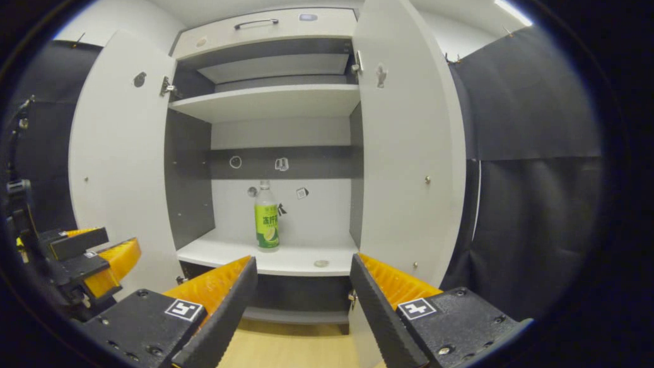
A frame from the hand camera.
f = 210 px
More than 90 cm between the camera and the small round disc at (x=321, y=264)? no
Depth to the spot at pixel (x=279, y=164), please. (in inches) Its depth is about 26.1 in.
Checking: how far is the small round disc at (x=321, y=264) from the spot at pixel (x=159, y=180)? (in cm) 45.0 cm
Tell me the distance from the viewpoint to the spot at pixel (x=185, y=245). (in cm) Its depth is about 44.6 cm.
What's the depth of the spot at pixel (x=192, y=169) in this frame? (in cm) It's 50.9 cm away.
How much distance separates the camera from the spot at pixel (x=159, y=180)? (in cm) The camera is 34.9 cm from the spot at pixel (x=159, y=180).
